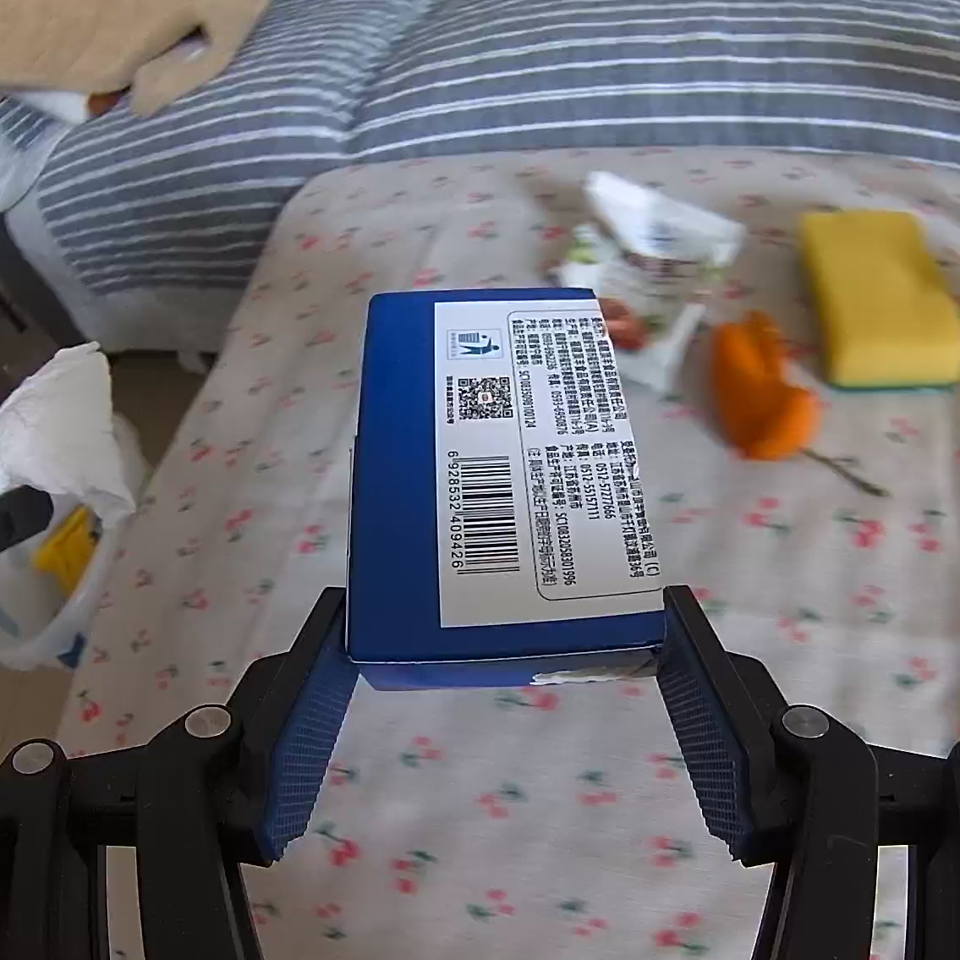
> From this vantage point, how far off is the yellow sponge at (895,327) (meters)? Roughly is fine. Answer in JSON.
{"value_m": 0.20}
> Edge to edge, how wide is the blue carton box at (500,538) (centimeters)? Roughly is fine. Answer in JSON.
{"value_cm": 6}
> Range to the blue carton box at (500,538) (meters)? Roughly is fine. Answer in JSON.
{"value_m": 0.11}
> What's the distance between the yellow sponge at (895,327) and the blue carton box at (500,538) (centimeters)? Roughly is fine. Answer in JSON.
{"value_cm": 19}
